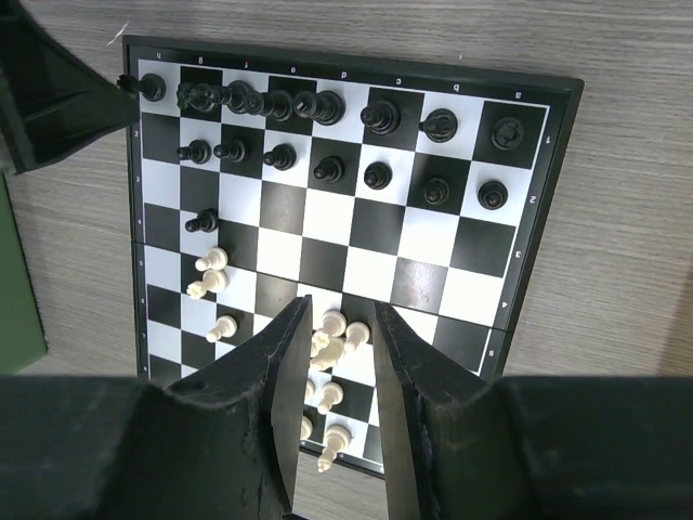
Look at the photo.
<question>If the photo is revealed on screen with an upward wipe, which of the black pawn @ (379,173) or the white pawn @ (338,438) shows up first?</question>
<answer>the white pawn</answer>
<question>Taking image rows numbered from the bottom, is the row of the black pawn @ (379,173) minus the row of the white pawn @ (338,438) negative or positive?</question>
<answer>positive</answer>
